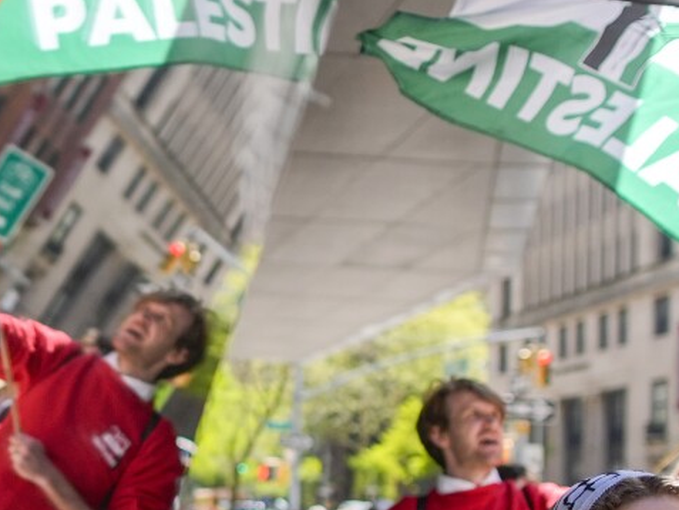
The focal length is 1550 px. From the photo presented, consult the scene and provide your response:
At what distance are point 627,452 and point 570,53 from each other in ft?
209

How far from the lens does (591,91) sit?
15.0 ft

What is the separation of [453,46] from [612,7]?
0.50 m

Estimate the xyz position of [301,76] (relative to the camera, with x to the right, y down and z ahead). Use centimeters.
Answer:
(-12, -53, 465)

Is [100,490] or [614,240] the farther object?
[614,240]

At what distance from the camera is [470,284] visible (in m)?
15.1

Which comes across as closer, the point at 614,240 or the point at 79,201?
the point at 79,201

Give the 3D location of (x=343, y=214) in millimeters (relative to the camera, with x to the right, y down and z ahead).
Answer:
(21, -296, 11590)

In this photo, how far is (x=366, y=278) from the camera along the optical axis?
14321 millimetres

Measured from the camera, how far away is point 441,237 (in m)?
12.6

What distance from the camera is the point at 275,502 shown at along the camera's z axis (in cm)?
6563

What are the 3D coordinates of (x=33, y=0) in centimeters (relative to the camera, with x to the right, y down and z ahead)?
(-74, -62, 374)

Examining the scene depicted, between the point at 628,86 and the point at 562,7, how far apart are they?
11.5 inches

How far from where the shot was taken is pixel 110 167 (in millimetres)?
3913

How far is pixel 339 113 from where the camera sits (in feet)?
31.0

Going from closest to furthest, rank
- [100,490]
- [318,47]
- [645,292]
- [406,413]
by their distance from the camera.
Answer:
[100,490]
[318,47]
[406,413]
[645,292]

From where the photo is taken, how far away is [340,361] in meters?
57.2

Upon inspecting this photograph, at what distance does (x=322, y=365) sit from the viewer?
57.5m

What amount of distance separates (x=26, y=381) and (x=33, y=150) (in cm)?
57

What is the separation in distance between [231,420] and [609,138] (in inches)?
1602

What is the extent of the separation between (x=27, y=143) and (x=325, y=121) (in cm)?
597

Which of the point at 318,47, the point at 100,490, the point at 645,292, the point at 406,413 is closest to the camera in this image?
the point at 100,490
